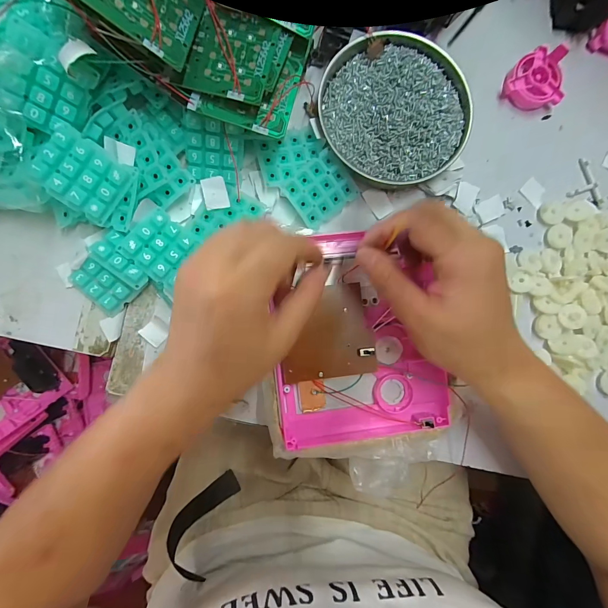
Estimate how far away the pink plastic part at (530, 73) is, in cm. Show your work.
Opposite edges: (499, 94), (564, 94)
True size ≈ 6.2 cm
Apparent size = 564 − 499 = 65 px
Focal length ≈ 320 px
Depth = focal length × true size / apparent size = 320 × 6.2 / 65 = 30.5 cm
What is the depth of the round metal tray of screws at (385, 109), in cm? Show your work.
Opposite edges: (393, 30), (393, 188)
True size ≈ 14.6 cm
Apparent size = 188 − 30 = 158 px
Depth = focal length × true size / apparent size = 320 × 14.6 / 158 = 29.6 cm
